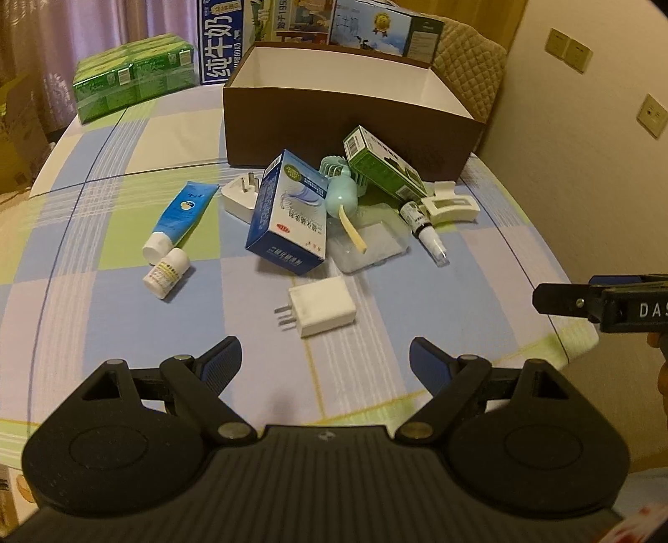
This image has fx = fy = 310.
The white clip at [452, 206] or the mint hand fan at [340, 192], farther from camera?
The white clip.
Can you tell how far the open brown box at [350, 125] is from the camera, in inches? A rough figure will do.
14 in.
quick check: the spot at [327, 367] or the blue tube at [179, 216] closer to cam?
The spot at [327, 367].
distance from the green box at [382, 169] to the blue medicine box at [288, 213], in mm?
129 mm.
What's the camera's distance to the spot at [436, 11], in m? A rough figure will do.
0.62 m.
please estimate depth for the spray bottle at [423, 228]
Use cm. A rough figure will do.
35 cm.
